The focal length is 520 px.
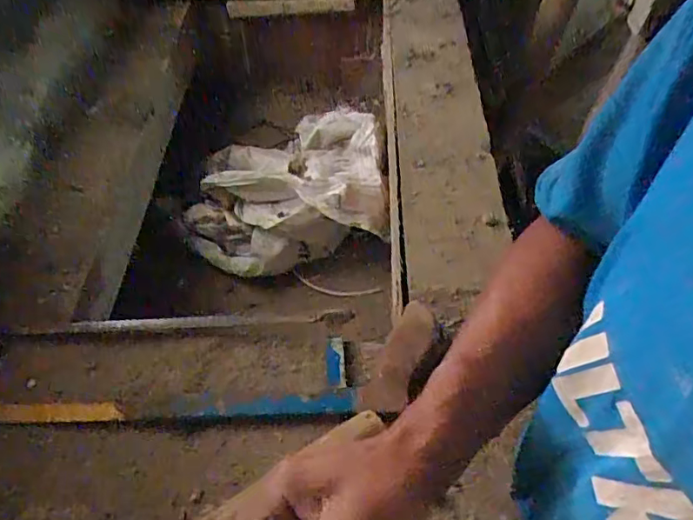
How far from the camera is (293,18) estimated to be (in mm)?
862

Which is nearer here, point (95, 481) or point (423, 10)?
point (95, 481)

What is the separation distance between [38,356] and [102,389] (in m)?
0.078

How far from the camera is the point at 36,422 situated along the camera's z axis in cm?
44.8

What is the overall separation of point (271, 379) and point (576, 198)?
0.986 feet

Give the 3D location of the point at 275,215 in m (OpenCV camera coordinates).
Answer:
(-0.100, -0.062, 0.721)

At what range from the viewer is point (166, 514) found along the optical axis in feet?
1.349

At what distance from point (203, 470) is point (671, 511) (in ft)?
1.111

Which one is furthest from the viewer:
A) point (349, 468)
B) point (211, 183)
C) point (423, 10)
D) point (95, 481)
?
point (423, 10)

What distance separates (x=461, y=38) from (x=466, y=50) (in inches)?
0.80

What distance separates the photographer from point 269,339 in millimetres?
510

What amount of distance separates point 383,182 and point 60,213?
1.534 ft

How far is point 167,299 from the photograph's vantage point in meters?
0.812

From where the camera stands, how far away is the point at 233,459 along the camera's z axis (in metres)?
0.440

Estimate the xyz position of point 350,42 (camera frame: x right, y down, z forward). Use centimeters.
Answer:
(0.7, -43.0, 103.5)

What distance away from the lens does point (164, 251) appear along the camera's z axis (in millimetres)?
777

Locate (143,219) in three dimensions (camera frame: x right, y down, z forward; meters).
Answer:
(-0.301, -0.060, 0.753)

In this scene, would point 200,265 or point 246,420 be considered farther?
point 200,265

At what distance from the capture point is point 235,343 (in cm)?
50.4

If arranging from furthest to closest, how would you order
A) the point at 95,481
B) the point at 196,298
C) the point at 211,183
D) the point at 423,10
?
the point at 423,10 → the point at 196,298 → the point at 211,183 → the point at 95,481

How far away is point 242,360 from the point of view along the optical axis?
0.497 meters

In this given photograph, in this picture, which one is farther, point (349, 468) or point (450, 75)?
point (450, 75)

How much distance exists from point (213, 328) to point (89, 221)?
14.59 inches
